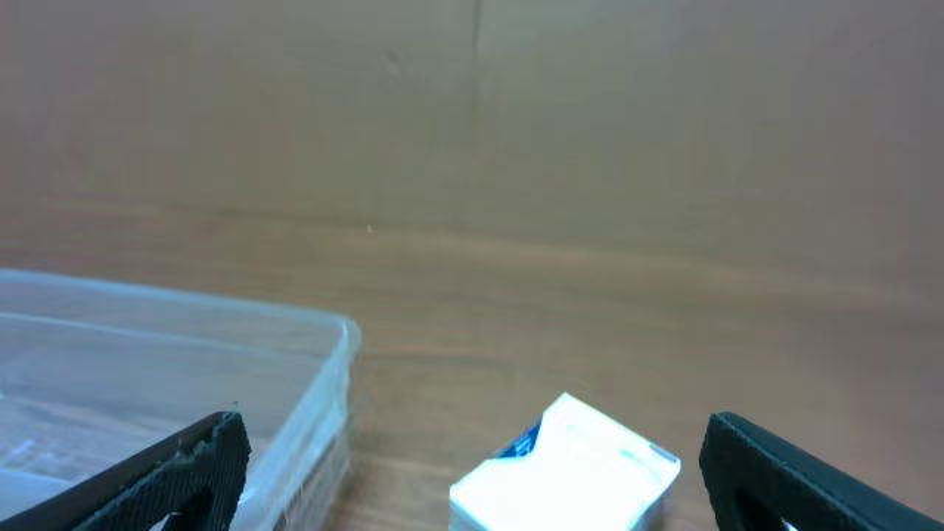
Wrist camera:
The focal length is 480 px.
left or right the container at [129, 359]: left
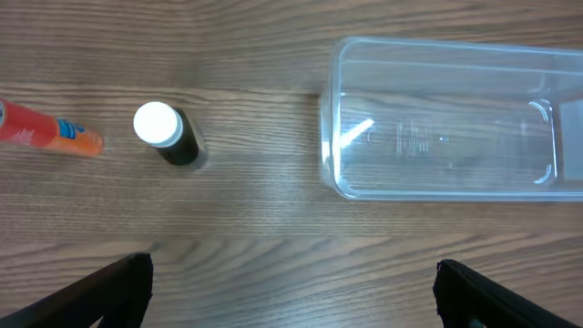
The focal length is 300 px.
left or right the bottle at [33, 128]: left
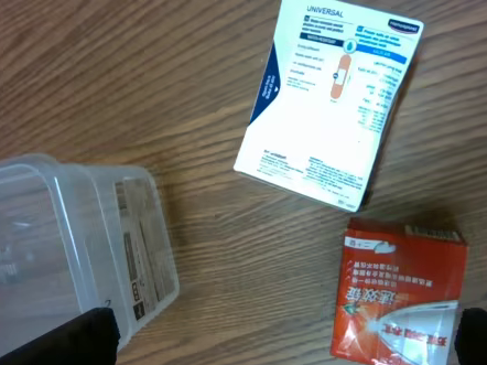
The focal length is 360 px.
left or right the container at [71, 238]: left
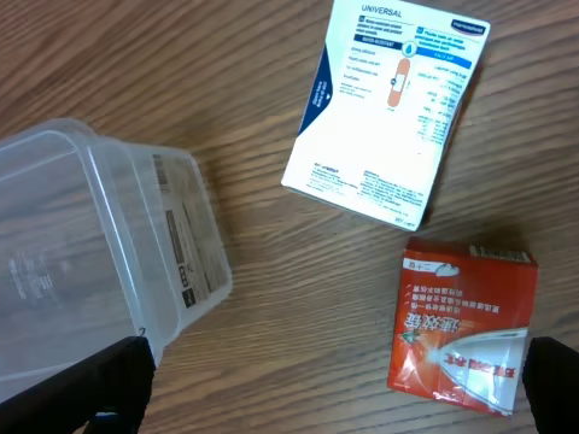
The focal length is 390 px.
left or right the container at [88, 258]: left
